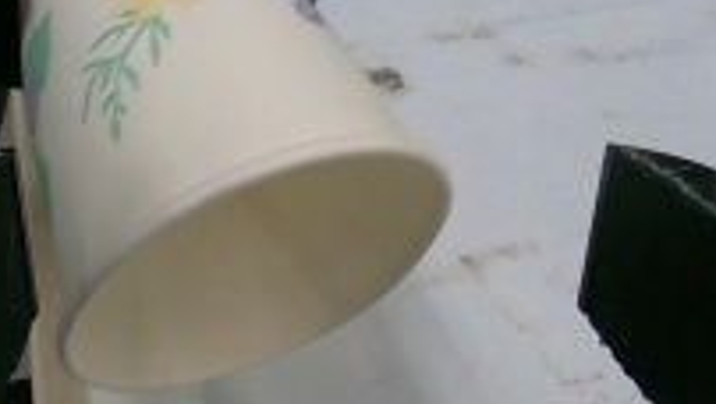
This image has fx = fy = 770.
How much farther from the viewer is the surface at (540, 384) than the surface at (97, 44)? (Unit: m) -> 0.132 meters.
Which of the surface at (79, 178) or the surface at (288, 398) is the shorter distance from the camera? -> The surface at (79, 178).
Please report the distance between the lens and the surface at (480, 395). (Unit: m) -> 0.237 meters.
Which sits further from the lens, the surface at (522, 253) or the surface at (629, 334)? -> The surface at (522, 253).
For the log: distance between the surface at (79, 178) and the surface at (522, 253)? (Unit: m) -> 0.218 meters.
